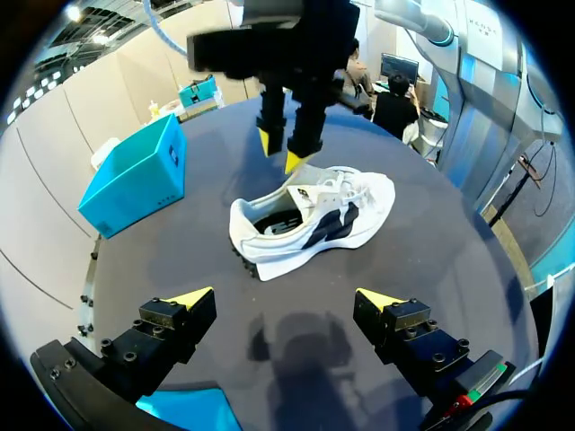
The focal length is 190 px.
Operator: Give me the range from the camera to the spot at (394, 274).
Options: 2.8 centimeters | 5.8 centimeters | 25.4 centimeters | 12.1 centimeters
Robot: 25.4 centimeters
Operator: Does the box at (135, 178) sit beyond the 74 centimeters mark from the camera?
Options: No | Yes
Robot: No
Operator: How far would I have to move to get from the shoe at (314, 220) to the box at (135, 178) in a straight line?
Options: 57.8 centimeters | 38.7 centimeters
Robot: 38.7 centimeters
Operator: how far away is the shoe at (314, 220) from the camera in this shot
Options: 22.2 centimeters | 45.8 centimeters | 10.8 centimeters | 94.3 centimeters
Robot: 22.2 centimeters
Operator: How much distance separates the camera from the spot at (323, 218)?
Options: 35.0 centimeters | 22.9 centimeters | 15.0 centimeters
Robot: 22.9 centimeters
